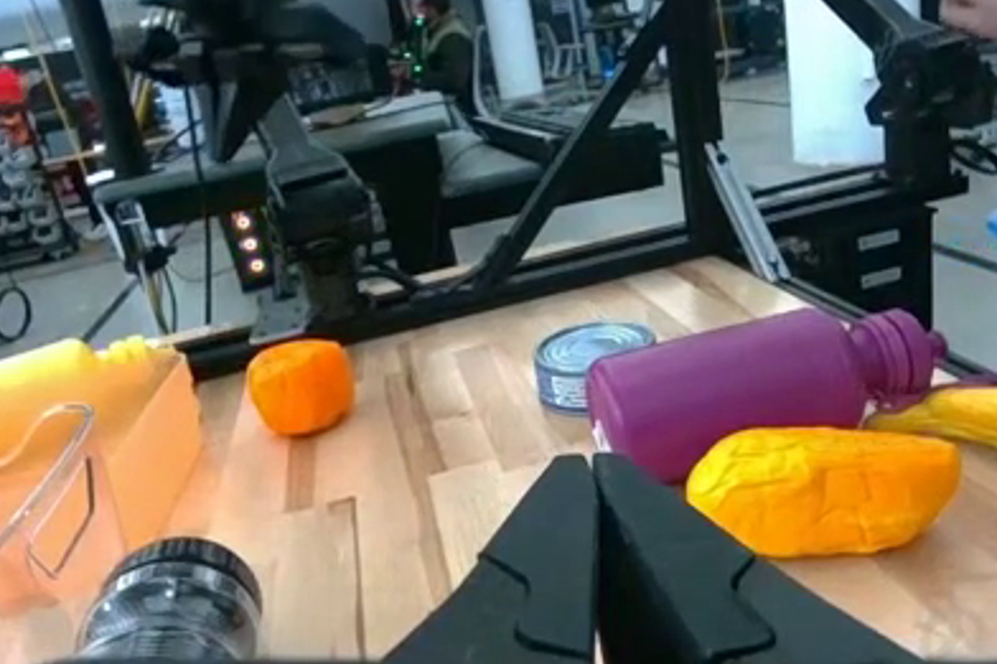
The fruit is roughly 7.3cm across.
From where the picture was taken, the fruit is about 56.7cm away.
